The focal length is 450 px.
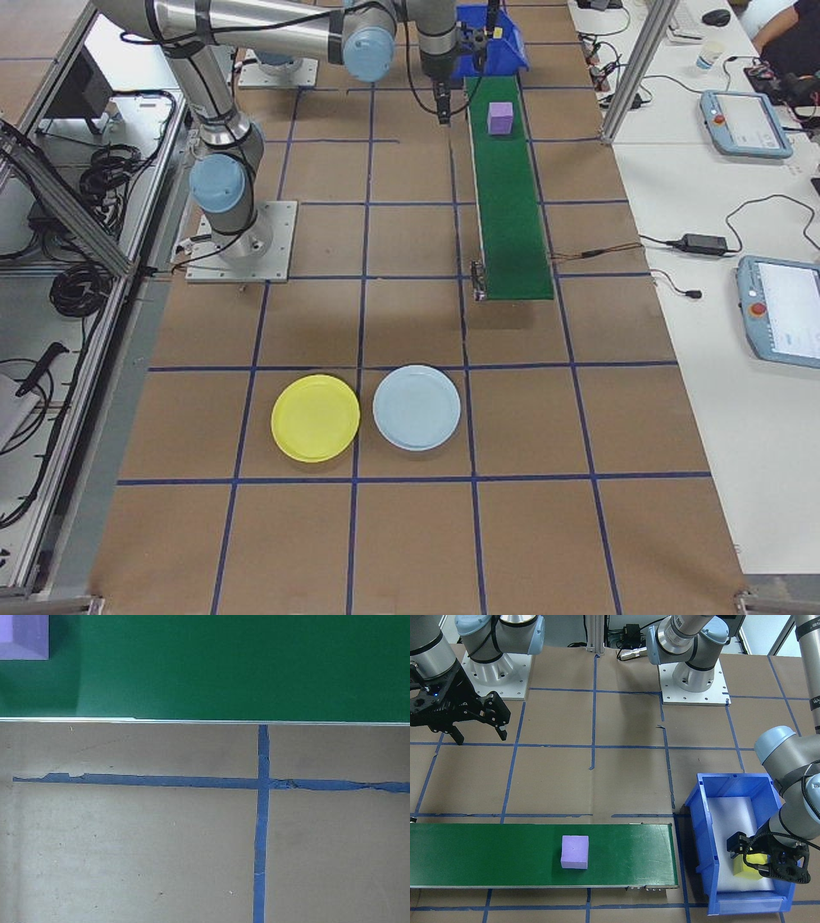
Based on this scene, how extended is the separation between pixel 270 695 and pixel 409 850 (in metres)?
0.200

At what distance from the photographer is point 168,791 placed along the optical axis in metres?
0.437

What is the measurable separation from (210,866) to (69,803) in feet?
0.503

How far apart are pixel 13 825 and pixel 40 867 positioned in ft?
0.172

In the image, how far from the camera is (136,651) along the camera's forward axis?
1.186ft

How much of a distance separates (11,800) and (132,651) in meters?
0.209

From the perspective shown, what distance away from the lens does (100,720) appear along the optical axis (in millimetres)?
363

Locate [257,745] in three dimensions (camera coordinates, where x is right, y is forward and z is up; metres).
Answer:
(0.049, 0.430, 0.022)

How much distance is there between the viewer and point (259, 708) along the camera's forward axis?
0.354 meters

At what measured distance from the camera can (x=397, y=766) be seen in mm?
421

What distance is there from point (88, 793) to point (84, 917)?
12.6 centimetres

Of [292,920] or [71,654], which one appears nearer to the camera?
[71,654]

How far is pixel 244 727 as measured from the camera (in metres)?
0.432

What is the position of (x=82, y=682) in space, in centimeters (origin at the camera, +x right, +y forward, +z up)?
(-10.0, 36.5, 7.1)

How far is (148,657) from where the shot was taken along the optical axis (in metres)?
0.361

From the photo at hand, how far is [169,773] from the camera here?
1.433 feet

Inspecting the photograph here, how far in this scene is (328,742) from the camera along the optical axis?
16.75 inches

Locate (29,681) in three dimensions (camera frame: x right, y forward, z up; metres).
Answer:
(-0.146, 0.368, 0.073)

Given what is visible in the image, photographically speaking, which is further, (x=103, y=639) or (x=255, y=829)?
(x=255, y=829)

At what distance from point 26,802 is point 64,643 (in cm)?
17.3

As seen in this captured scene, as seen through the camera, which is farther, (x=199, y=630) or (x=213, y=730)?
(x=213, y=730)
